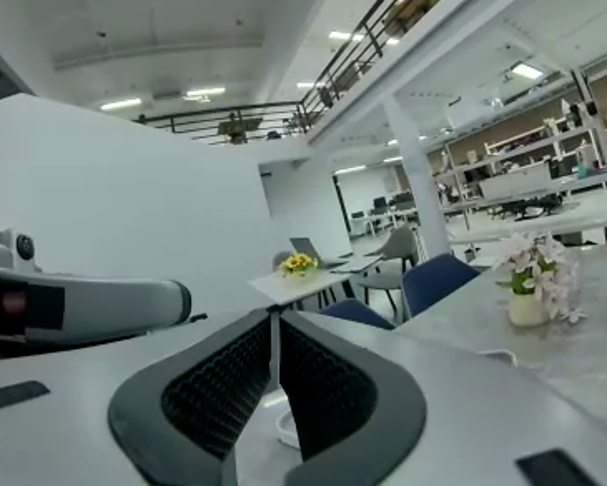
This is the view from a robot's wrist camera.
Identify whichever of the spot at pixel (45, 185) and the spot at pixel (245, 300) lies farther from the camera.
the spot at pixel (245, 300)
Which object lies further away from the lens, the spot at pixel (250, 203) or the spot at pixel (203, 253)?
the spot at pixel (250, 203)
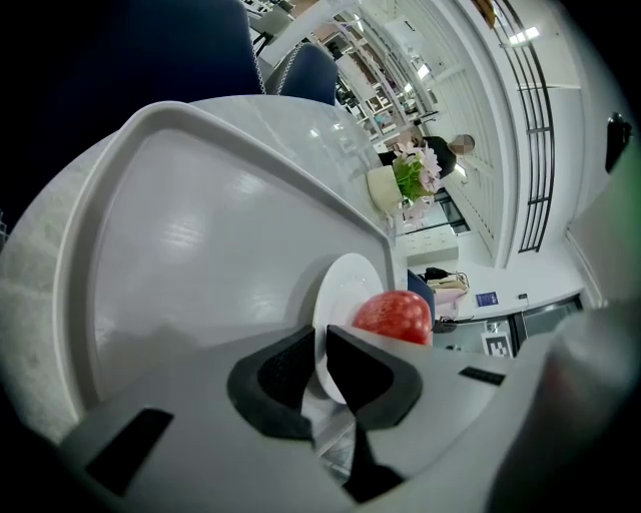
Identify whichever of the spot at pixel (268, 218) and the spot at pixel (439, 332) lies farther from the camera.
the spot at pixel (439, 332)
Which object lies further away from the lens, the spot at pixel (450, 299) or the spot at pixel (207, 216)?
the spot at pixel (450, 299)
